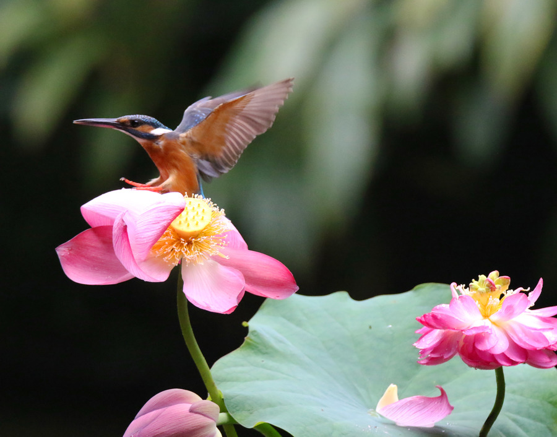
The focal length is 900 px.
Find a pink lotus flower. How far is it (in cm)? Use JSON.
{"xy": [169, 244], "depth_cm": 62.7}
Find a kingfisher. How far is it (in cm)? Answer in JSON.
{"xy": [202, 137], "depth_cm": 62.9}
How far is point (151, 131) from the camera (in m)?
0.631
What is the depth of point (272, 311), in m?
0.819
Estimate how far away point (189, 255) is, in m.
0.618
